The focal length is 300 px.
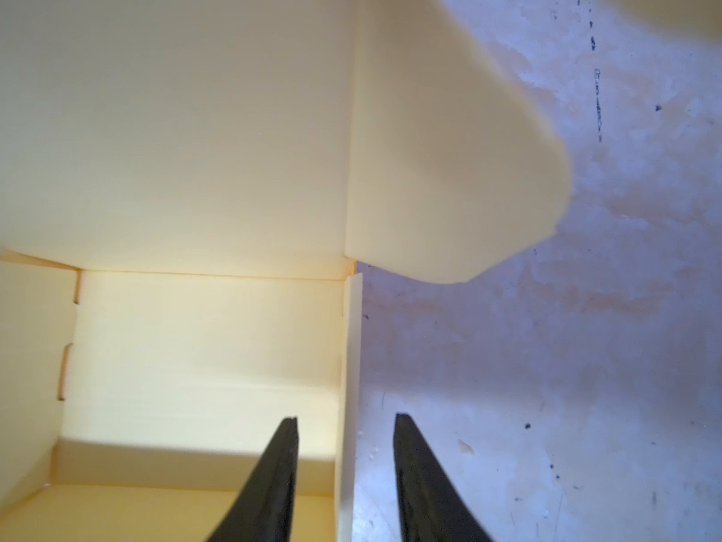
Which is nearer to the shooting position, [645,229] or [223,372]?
[223,372]

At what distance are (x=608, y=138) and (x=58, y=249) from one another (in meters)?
0.285

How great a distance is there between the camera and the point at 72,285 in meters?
0.147

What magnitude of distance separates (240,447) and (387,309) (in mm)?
99

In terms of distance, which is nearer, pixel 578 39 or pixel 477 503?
pixel 477 503

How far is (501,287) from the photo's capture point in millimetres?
169

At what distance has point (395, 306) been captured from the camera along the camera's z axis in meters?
0.164

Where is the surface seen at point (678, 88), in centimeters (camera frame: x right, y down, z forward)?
(18.6, -10.1, 18.9)

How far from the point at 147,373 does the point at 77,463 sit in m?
0.050

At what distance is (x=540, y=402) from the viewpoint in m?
0.165

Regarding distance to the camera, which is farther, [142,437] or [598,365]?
[598,365]

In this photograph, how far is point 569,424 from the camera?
165 mm

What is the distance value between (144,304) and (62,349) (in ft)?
0.138

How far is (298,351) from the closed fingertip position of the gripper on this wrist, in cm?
6.7

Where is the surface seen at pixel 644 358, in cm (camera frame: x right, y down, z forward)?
(14.9, 4.3, 17.1)

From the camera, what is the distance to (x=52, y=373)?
0.138m

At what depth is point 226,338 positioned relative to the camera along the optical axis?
15.4 centimetres

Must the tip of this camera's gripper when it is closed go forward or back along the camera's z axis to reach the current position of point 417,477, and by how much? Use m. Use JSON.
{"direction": "back", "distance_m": 0.024}

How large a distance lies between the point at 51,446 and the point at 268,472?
0.496 ft

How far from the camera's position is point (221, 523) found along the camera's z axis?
5.9cm

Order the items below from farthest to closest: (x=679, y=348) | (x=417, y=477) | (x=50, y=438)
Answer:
(x=679, y=348) > (x=50, y=438) > (x=417, y=477)

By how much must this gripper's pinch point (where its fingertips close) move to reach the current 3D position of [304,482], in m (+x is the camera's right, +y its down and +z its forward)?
(-0.021, 0.049, 0.055)

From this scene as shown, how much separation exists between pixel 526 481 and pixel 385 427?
7.4 centimetres

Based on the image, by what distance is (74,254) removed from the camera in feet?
0.422

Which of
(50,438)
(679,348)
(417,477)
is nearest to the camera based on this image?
(417,477)

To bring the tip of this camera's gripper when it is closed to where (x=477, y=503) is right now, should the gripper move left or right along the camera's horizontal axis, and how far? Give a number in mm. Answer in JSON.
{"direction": "right", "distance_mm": 64}

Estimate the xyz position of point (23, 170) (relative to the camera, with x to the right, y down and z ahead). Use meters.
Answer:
(-0.079, -0.022, 0.065)
